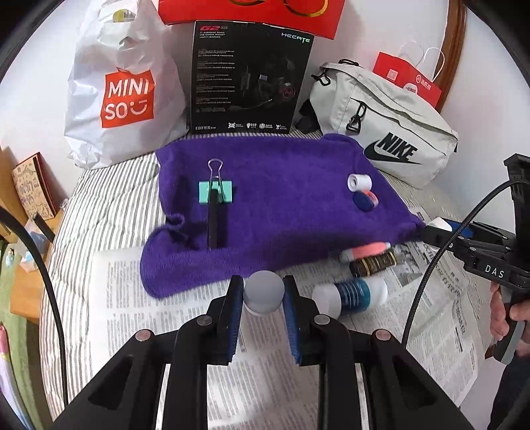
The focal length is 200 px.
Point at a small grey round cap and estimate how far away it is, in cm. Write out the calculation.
Position in the image: (264, 293)
Endpoints: (264, 270), (264, 316)
Size in the image = 316 − 270 = 46 px
Physical size ≈ 2.6 cm
Distance = focal length × physical size / size in the image = 200 × 2.6 / 46 = 11.3 cm
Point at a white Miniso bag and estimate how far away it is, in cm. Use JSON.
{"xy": [123, 89], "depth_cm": 18.0}
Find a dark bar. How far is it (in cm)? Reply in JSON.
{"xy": [373, 265], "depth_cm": 22.1}
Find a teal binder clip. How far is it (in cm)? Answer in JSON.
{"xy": [227, 192], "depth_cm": 24.8}
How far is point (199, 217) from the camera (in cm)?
23.3
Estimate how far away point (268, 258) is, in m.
0.190
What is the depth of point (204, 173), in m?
0.280
